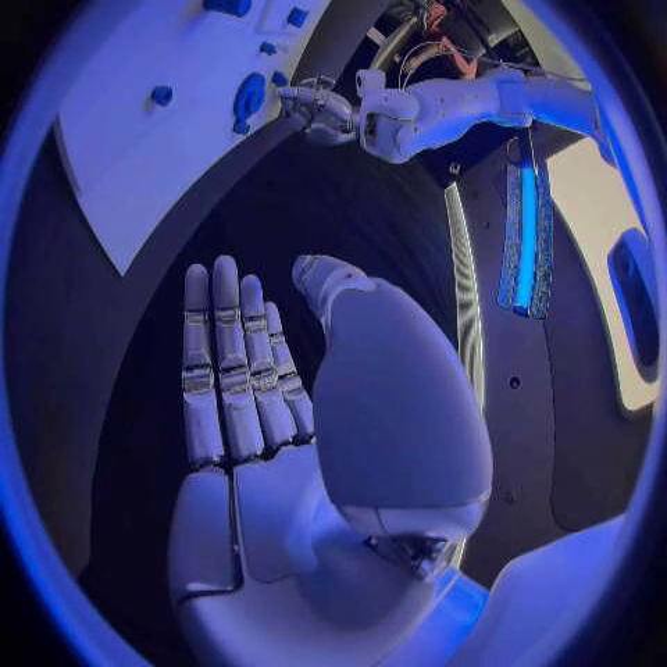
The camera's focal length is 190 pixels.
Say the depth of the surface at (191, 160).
162 mm
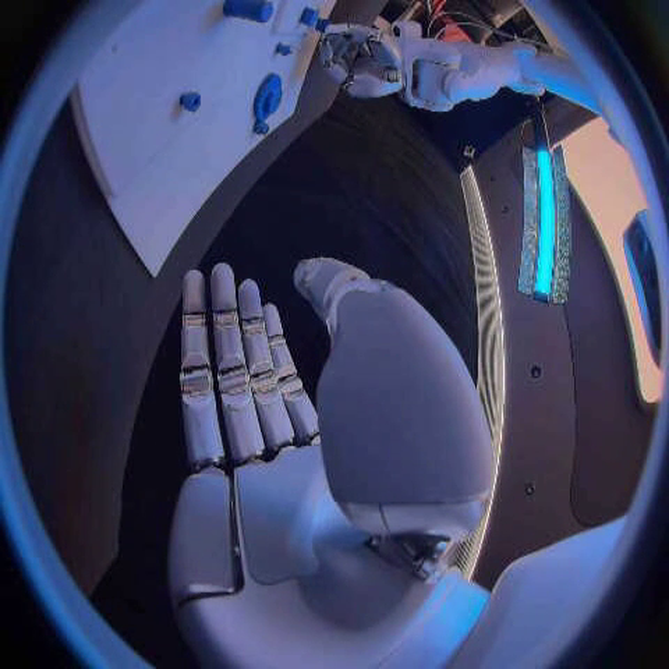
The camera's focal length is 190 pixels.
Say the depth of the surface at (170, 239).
171 mm
